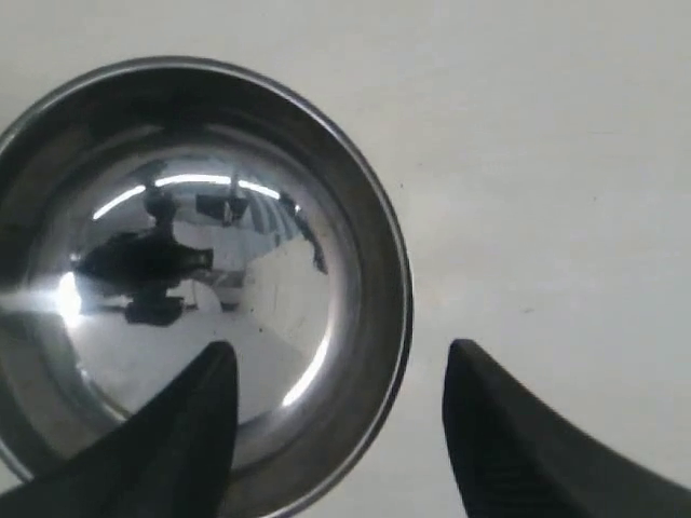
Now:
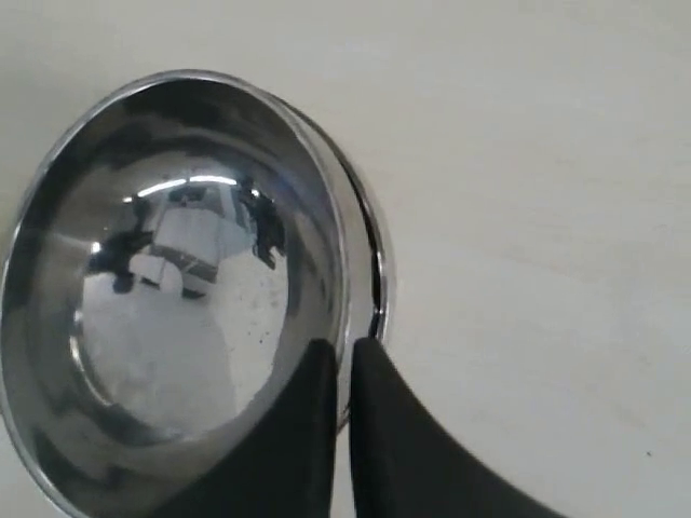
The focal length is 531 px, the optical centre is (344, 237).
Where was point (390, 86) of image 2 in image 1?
out of view
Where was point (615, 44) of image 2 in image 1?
out of view
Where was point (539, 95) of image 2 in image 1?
out of view
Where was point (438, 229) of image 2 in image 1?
out of view
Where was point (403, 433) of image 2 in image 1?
on the gripper
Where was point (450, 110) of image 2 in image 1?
out of view
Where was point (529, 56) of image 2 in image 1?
out of view
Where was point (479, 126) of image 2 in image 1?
out of view
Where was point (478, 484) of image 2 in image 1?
on the gripper
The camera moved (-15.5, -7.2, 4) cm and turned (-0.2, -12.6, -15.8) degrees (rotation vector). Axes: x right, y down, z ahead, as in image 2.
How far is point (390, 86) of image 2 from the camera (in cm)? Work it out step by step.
Same point in image 1: out of view, so can't triangulate
Depth by eye ≈ 22.8 cm
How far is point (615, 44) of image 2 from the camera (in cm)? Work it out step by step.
Same point in image 1: out of view, so can't triangulate
Depth by eye ≈ 20.4 cm
